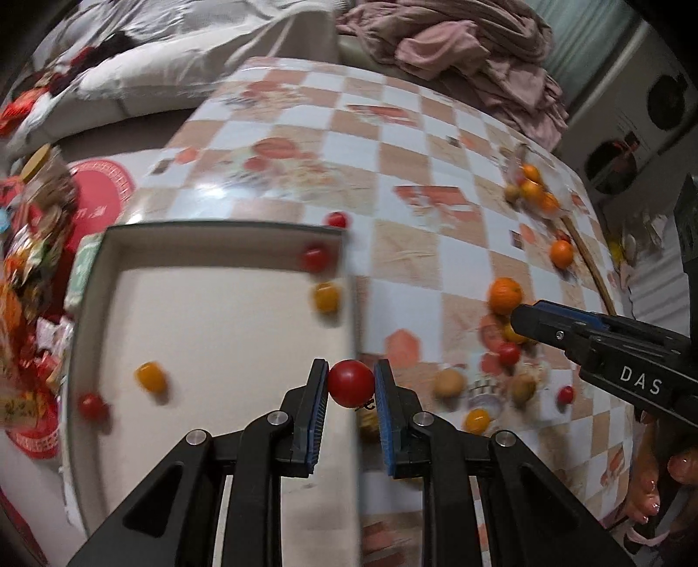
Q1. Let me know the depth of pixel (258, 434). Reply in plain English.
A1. About 6.7 centimeters from the camera.

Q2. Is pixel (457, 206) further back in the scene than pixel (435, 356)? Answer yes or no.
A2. yes

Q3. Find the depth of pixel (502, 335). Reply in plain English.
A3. 22.9 centimeters.

